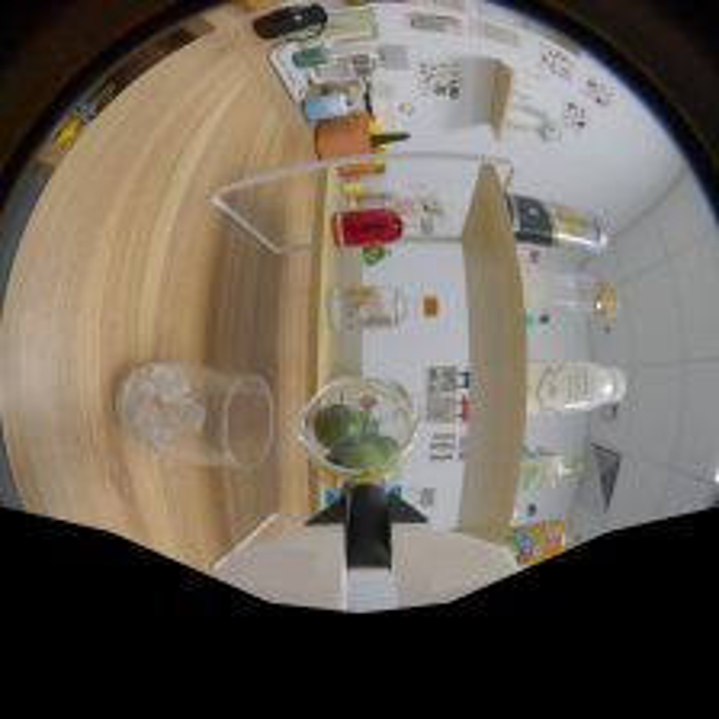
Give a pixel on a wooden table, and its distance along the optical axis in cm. x=146, y=242, 18.6cm
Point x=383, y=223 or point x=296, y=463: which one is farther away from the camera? Out of point x=383, y=223 and point x=296, y=463, the one further from the camera is point x=296, y=463.
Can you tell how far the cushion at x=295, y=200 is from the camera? The camera can't see the cushion from here.
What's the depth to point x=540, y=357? Point x=540, y=357 is at a depth of 185.1cm.
